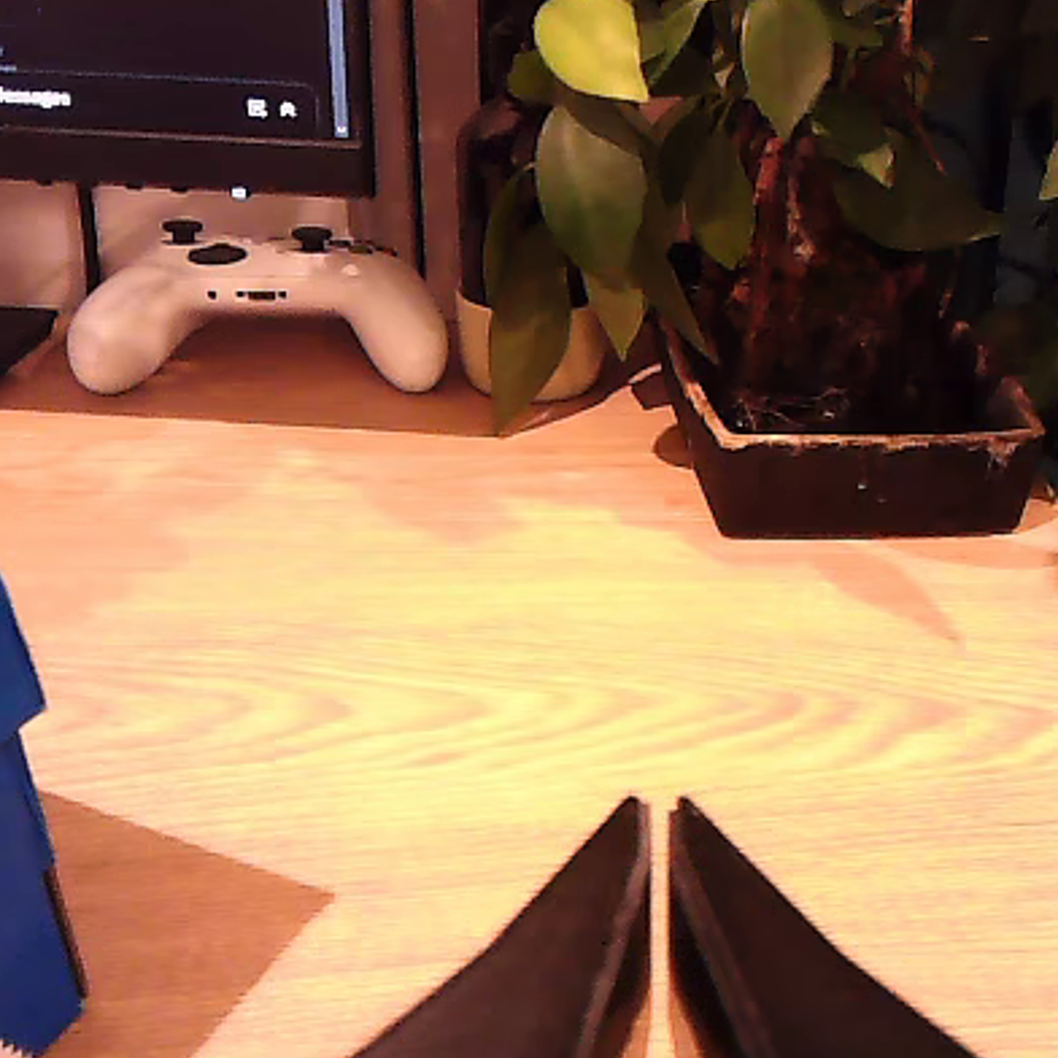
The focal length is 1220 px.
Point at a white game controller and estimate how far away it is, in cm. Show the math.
Pixel: (130, 325)
Opposite edges: (81, 306), (432, 303)
Size in pixels = sqrt((432 - 81)^2 + (306 - 303)^2) = 351 px
True size: about 14.8 cm
Depth = focal length * true size / size in pixels = 1220 * 14.8 / 351 = 51.4 cm
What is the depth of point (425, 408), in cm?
53.4
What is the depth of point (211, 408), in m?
0.523
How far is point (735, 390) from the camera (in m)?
0.492
